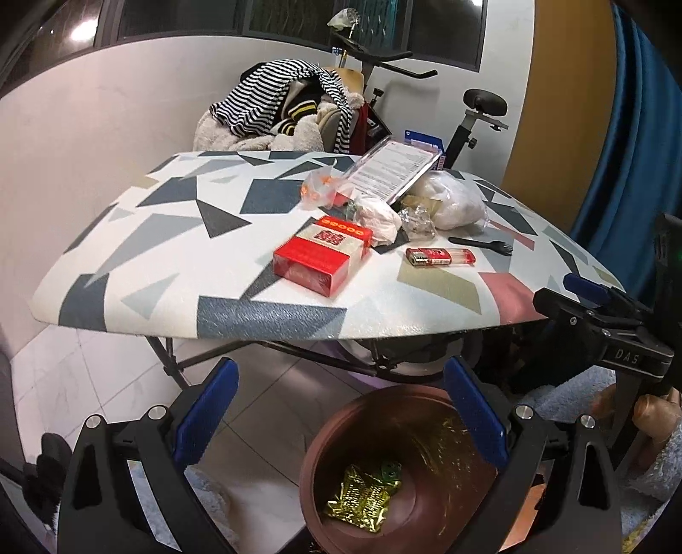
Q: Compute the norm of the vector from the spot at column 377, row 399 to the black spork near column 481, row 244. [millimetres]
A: 244
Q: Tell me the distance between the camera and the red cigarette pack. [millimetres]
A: 209
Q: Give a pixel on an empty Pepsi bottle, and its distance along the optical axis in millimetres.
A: not found
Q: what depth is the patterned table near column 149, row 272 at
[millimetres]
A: 206
